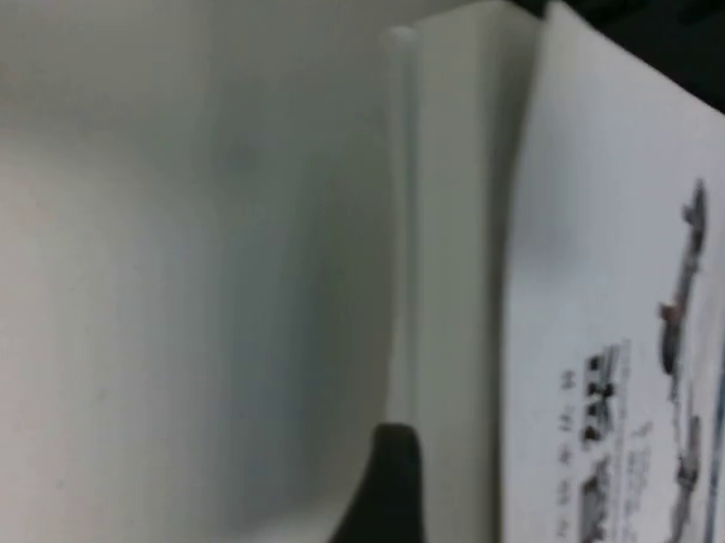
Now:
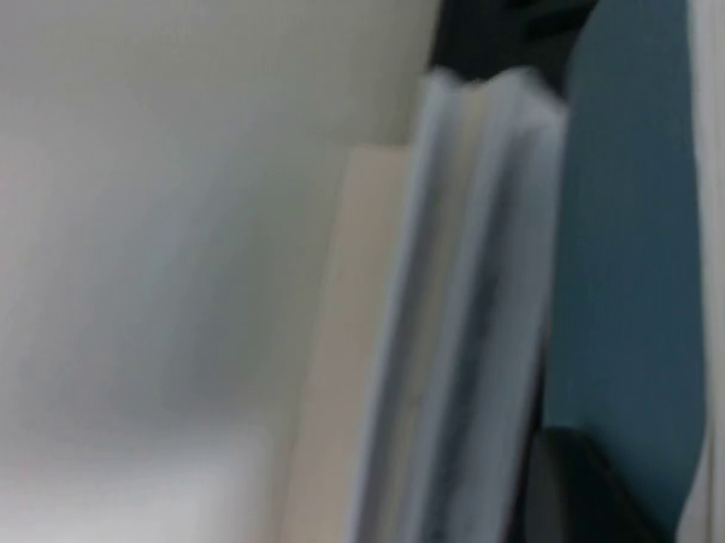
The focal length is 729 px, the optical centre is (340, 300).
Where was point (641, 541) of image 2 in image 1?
on the gripper
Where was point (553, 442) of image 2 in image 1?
on the gripper
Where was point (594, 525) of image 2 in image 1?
on the gripper
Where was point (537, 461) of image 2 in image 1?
on the gripper
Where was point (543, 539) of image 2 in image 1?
on the gripper
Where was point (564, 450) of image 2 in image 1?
on the gripper
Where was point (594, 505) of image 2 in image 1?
on the gripper
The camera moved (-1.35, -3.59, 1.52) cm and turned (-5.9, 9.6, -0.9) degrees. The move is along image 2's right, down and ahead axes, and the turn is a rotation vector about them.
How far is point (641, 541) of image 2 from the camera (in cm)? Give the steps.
In image 1: it moves with the camera, so can't triangulate
Depth: about 7.9 cm
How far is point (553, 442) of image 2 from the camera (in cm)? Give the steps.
In image 1: it moves with the camera, so can't triangulate
Depth: about 10.4 cm
